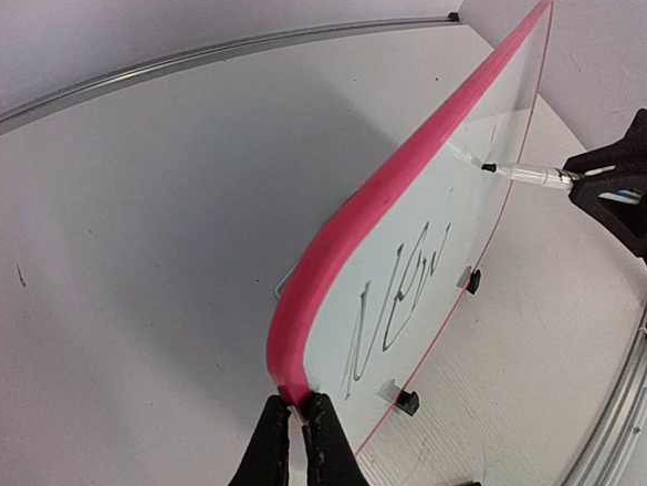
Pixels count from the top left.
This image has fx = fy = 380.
If a rail moved the gripper sideways until it reached the marker @ column 539, row 175, would it carry the gripper right or left in the camera image?
right
Panning which way, left or right, would bring the marker @ column 539, row 175 through the centre of the view before it exits?
right
